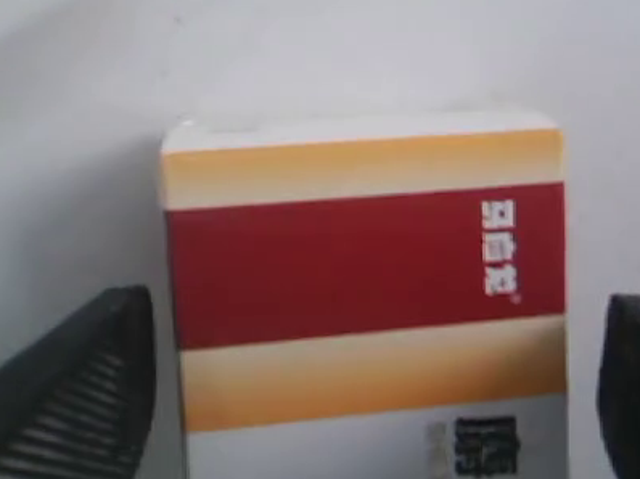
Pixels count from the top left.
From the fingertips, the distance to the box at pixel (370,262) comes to 15 mm.
